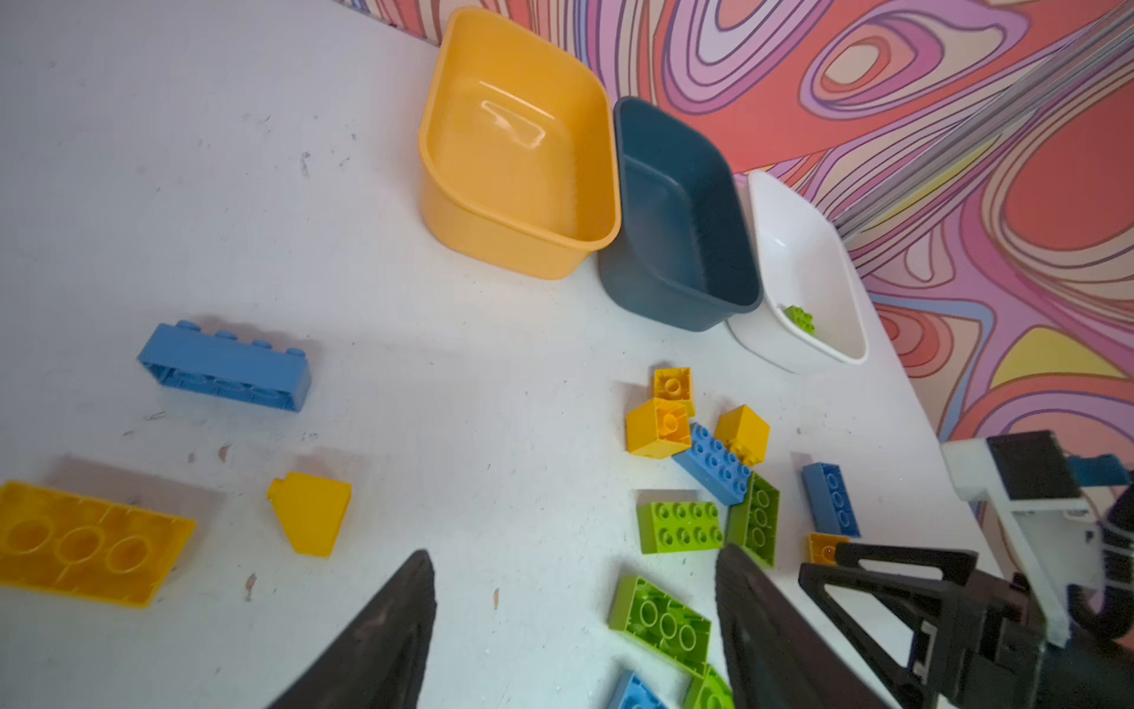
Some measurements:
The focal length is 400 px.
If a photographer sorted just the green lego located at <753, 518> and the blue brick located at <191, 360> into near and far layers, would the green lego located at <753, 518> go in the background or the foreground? the background
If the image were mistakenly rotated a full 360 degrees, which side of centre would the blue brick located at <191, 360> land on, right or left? left
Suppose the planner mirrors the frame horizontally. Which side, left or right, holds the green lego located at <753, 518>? left
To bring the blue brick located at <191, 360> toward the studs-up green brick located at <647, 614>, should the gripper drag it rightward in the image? yes
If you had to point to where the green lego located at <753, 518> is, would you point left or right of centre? right
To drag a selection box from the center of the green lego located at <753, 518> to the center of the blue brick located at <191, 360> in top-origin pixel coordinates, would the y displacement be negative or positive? negative
